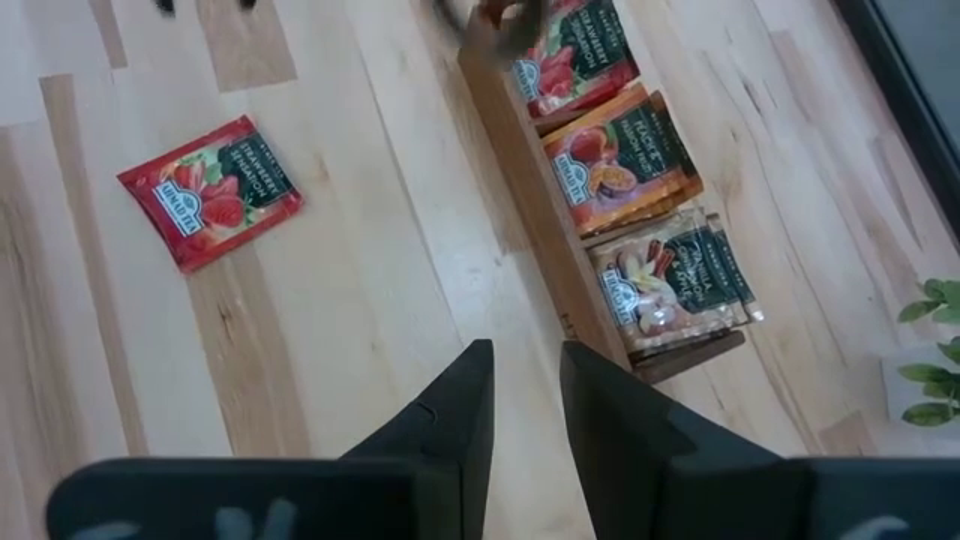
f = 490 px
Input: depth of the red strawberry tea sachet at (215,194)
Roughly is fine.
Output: 27 cm
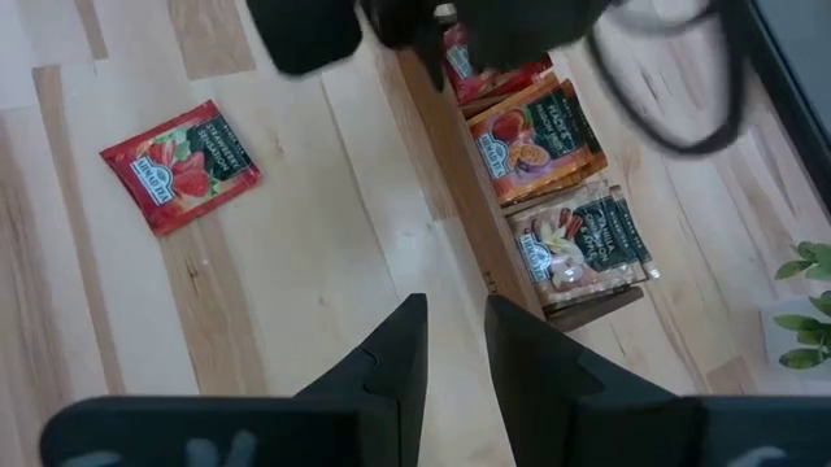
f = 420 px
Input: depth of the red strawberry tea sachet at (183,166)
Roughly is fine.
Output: 27 cm
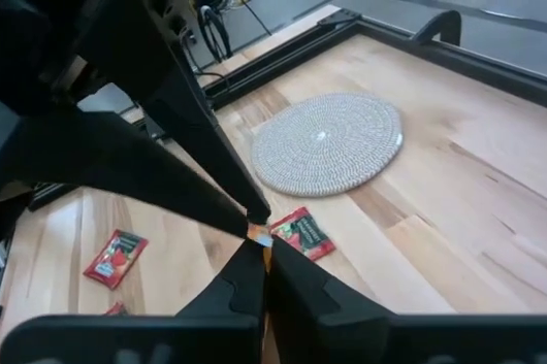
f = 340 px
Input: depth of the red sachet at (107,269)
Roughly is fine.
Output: 44 cm
